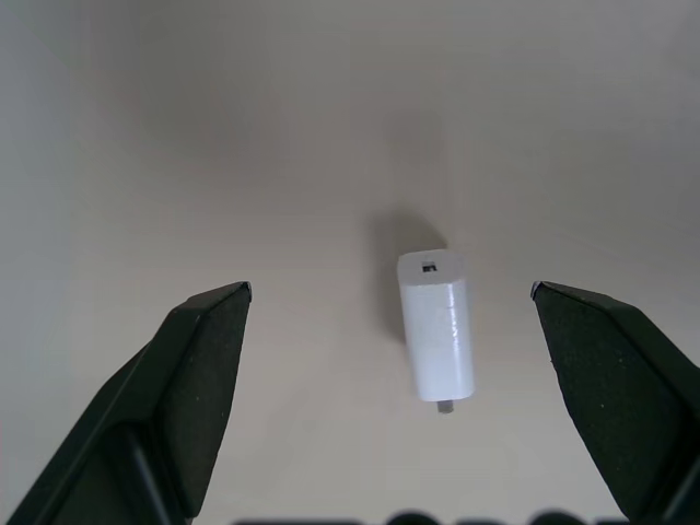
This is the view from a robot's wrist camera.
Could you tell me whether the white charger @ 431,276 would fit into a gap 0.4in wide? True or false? false
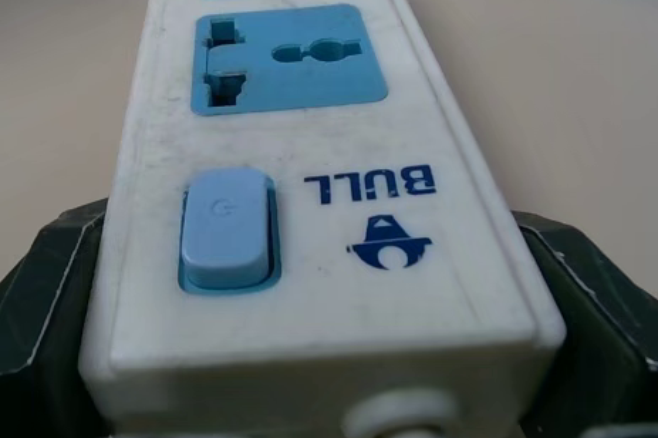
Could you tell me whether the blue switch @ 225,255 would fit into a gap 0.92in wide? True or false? true
